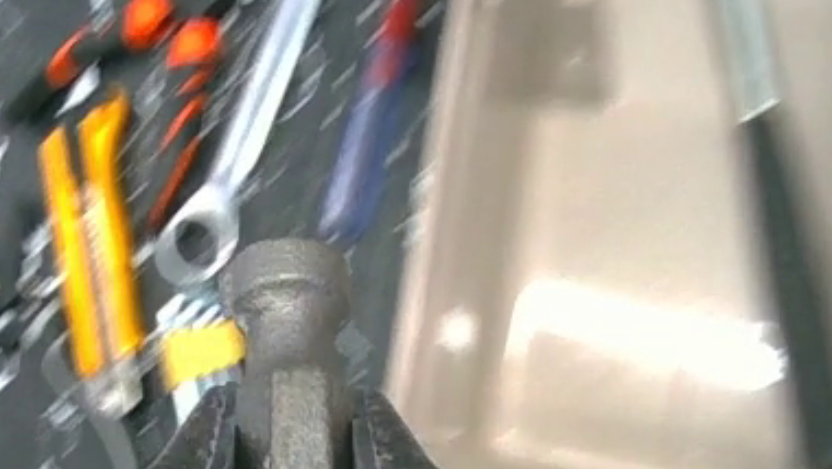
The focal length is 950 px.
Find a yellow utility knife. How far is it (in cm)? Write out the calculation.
Pixel: (90, 231)
Edge pixels: (83, 116), (103, 412)
Size in pixels = sqrt((103 - 83)^2 + (412 - 116)^2) = 297 px
Physical size ≈ 13.2 cm
Depth = focal length * physical size / size in pixels = 950 * 13.2 / 297 = 42.2 cm
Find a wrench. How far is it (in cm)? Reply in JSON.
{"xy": [206, 222], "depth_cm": 41.4}
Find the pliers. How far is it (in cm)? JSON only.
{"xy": [174, 12], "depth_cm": 43.3}
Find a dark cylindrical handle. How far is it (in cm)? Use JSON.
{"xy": [800, 296], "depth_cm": 33.0}
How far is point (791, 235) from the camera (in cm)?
33.4
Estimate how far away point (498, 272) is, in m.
0.360
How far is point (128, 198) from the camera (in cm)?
43.4
